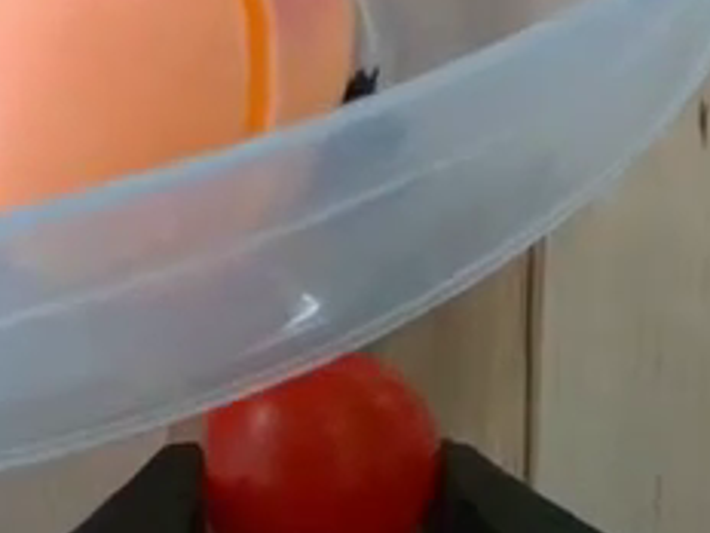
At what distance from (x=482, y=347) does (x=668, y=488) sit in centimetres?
2.7

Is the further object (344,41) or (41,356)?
(344,41)

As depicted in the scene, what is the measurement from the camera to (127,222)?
72mm

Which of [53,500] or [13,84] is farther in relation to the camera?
[53,500]

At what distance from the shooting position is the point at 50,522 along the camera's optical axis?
0.11m

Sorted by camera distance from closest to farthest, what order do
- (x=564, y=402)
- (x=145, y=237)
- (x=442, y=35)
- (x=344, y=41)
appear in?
(x=145, y=237) → (x=344, y=41) → (x=564, y=402) → (x=442, y=35)

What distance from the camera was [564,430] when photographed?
123 mm

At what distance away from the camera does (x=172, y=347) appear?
0.08 metres

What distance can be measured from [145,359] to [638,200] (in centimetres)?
8.6

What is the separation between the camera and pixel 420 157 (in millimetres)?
82

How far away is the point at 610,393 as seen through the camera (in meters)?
0.13

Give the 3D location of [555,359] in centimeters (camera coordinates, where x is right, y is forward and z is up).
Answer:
(2.5, 12.8, -1.2)

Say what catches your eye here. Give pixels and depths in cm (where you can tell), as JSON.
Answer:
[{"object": "small round red toy tomato", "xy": [319, 476], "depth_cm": 9.4}, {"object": "round clear plastic tupperware", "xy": [540, 225]}]

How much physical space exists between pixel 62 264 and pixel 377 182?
1.02 inches

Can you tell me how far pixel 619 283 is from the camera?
13.5 cm

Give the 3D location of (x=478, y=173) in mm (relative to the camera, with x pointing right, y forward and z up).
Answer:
(10, 85, 8)

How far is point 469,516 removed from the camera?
0.292ft

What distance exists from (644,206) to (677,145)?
0.01 m
